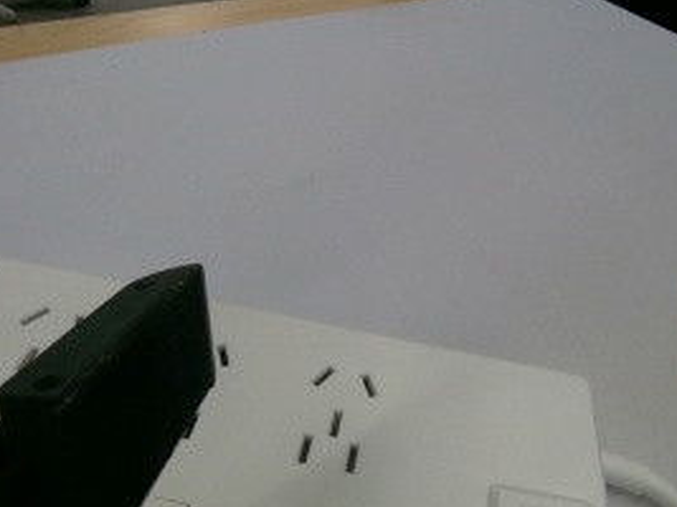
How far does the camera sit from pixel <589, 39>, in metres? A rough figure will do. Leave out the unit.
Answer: 0.44
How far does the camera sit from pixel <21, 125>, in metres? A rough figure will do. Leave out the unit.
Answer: 0.28
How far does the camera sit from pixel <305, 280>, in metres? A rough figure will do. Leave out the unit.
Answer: 0.22
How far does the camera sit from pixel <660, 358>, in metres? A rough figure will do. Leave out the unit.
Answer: 0.21
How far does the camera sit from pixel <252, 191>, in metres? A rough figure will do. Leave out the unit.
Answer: 0.26
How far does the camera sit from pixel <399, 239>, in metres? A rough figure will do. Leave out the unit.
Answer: 0.25
